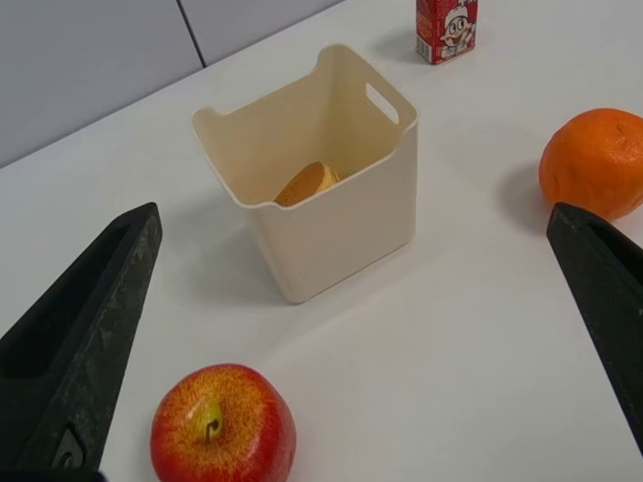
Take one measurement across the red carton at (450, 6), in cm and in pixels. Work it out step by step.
Real size ≈ 5.6 cm
Edge pixels: (417, 6), (477, 6)
Size in the image = 477 − 417 = 60 px
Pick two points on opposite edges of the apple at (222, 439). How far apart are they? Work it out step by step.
Real size ≈ 7.5 cm
Edge pixels: (151, 439), (295, 439)
Size in the image = 295 − 151 = 144 px
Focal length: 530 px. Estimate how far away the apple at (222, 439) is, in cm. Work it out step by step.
Depth = focal length × real size ÷ size in the image = 530 × 7.5 ÷ 144 = 27.6 cm
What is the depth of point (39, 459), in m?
0.068
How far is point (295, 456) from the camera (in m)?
0.319
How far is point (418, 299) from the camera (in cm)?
36.6
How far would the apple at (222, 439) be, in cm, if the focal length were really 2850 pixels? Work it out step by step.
Depth = focal length × real size ÷ size in the image = 2850 × 7.5 ÷ 144 = 148.4 cm
